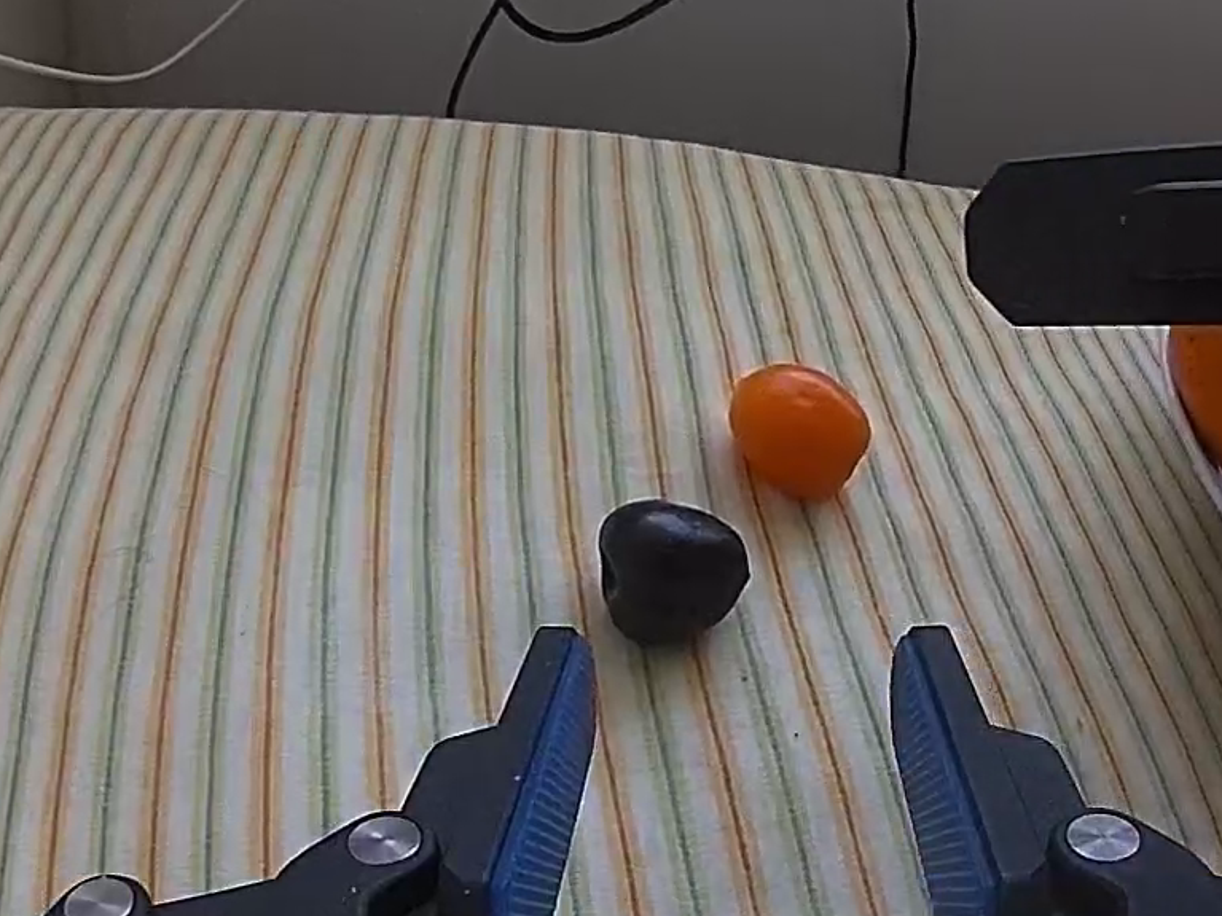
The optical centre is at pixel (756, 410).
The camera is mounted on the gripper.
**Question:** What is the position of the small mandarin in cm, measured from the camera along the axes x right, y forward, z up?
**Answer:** (1.1, 19.1, -0.6)

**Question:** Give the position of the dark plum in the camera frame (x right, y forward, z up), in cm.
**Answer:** (-1.2, 16.1, -2.8)

